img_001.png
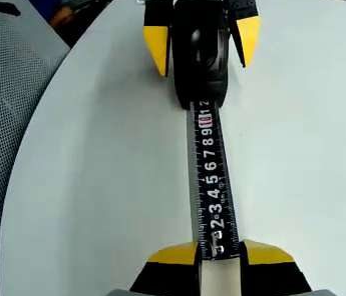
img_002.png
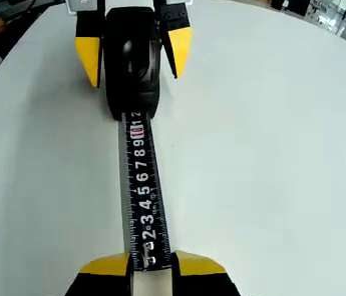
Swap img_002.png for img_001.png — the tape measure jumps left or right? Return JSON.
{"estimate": "right"}
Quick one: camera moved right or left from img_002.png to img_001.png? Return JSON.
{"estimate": "left"}
